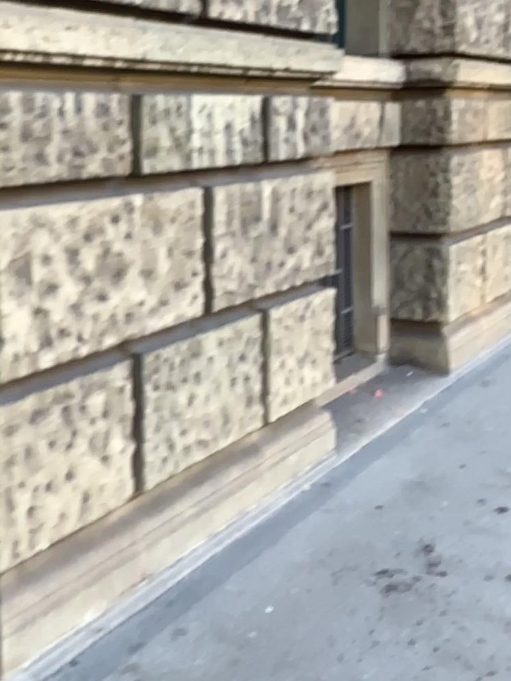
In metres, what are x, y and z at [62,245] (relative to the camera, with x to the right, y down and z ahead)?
(-0.53, -0.26, 3.04)

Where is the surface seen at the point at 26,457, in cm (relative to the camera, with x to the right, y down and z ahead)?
(-62, 32, 303)

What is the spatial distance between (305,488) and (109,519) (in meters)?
1.20

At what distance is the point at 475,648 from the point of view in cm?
325

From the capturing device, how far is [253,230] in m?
4.11

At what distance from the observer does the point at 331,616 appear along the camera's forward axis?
3.42 m

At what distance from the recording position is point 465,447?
198 inches

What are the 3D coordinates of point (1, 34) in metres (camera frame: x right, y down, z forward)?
(-0.65, -0.78, 2.75)

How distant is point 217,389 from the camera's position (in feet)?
13.0

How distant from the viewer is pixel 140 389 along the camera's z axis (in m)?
3.49

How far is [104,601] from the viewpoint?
3379 mm

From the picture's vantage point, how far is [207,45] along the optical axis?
363cm

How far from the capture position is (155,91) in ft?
11.2
